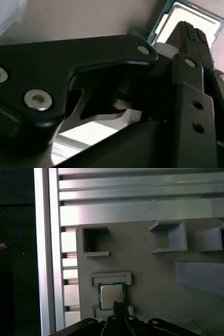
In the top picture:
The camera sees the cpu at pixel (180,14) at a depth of 172 millimetres.
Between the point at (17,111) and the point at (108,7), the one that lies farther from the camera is the point at (108,7).
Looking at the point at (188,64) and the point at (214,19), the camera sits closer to the point at (188,64).
